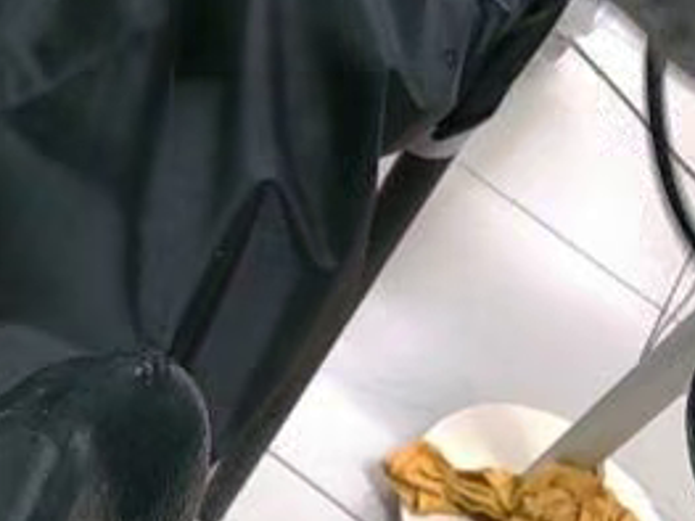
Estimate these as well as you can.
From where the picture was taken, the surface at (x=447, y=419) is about 95.5 centimetres away.
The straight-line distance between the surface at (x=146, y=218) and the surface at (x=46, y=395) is 14.9 centimetres.
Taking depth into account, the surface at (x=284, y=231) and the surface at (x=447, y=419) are 71.9 centimetres apart.
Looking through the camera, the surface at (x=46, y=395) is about 7.9 centimetres away.
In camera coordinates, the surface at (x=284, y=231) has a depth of 25.9 centimetres.
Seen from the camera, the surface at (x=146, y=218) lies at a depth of 22.6 centimetres.
